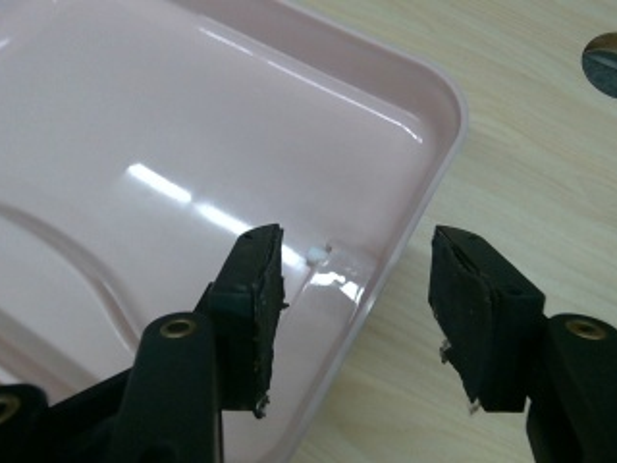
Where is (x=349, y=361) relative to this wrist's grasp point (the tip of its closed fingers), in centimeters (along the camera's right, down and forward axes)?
(1.0, 6.3, 11.0)

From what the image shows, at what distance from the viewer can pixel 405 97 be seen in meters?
0.254

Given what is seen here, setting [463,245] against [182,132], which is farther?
[182,132]

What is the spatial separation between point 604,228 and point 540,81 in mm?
99

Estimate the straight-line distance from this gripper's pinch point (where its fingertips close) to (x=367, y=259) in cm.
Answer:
12.5

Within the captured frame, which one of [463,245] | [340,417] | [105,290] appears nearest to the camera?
[463,245]

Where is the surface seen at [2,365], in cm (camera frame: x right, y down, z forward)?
(-16.1, 7.1, 22.5)

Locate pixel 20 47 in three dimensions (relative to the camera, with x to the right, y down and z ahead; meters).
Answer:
(-0.196, -0.125, 0.289)

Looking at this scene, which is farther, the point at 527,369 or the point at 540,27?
the point at 540,27

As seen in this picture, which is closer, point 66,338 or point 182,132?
point 66,338

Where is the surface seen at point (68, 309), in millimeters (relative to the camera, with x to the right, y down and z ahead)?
(-132, 43, 234)

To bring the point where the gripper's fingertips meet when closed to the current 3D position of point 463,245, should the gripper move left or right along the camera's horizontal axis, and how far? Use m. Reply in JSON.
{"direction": "right", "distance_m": 0.021}

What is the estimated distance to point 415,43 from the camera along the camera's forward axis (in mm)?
271

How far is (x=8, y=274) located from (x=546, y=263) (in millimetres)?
303

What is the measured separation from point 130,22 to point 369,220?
0.709 feet

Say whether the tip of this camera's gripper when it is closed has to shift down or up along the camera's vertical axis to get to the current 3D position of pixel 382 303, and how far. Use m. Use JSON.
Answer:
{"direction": "down", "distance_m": 0.033}

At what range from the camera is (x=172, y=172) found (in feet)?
0.847

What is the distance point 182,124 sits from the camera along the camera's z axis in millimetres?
267

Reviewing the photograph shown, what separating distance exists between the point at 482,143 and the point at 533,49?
0.255ft

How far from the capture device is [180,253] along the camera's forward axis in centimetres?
24.3

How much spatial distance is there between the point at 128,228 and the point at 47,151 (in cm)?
7.7

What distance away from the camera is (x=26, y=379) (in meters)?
0.222

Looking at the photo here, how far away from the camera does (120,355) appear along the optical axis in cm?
22.6

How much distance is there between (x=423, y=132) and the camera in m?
0.253

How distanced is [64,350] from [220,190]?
12.1 centimetres

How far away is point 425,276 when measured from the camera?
231mm

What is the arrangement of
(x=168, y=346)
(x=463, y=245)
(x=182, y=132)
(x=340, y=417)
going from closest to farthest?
1. (x=168, y=346)
2. (x=463, y=245)
3. (x=340, y=417)
4. (x=182, y=132)
